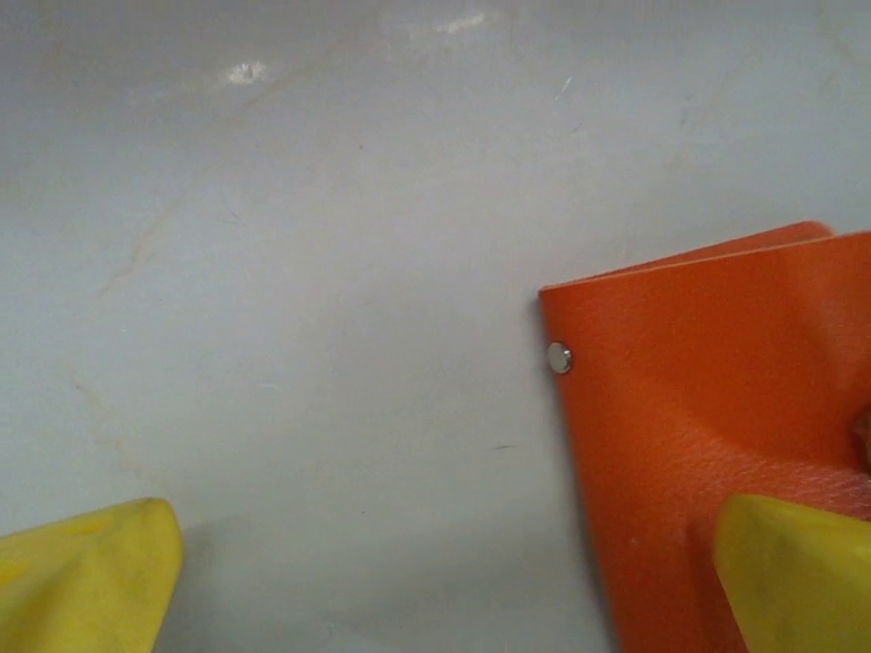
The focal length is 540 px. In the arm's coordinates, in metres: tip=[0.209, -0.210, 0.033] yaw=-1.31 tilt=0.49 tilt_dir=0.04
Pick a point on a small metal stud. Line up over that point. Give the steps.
Small metal stud: at (558, 357)
Spot straight below the gripper: (434, 492)
Error right in the image ≈ 0.025 m
Error up in the image ≈ 0.028 m
Image right, in the arm's axes = (cos(yaw), sin(yaw)) = (cos(-1.31), sin(-1.31)) = (0.258, -0.966)
Image up, in the arm's axes = (-sin(yaw), cos(yaw)) = (0.966, 0.258)
Move = error right × image right + error up × image up = 0.025 × (0.258, -0.966) + 0.028 × (0.966, 0.258) = (0.033, -0.017) m
New position = tip + move = (0.209, -0.210) + (0.033, -0.017) = (0.242, -0.227) m
Distance to move = √(0.033² + (-0.017)²) = 0.037 m
Lined up to begin with (within 0.02 m)? 0.037 ≥ 0.02, so no
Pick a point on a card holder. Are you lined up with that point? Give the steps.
Card holder: at (708, 423)
Spot straight below the gripper: (434, 492)
Error right in the image ≈ 0.055 m
Error up in the image ≈ 0.014 m
Image right, in the arm's axes = (cos(yaw), sin(yaw)) = (cos(-1.31), sin(-1.31)) = (0.258, -0.966)
Image up, in the arm's axes = (-sin(yaw), cos(yaw)) = (0.966, 0.258)
Move = error right × image right + error up × image up = 0.055 × (0.258, -0.966) + 0.014 × (0.966, 0.258) = (0.028, -0.050) m
New position = tip + move = (0.209, -0.210) + (0.028, -0.050) = (0.237, -0.260) m
Distance to move = √(0.028² + (-0.050)²) = 0.057 m
Lined up (within 0.02 m)? 0.057 ≥ 0.02, so no
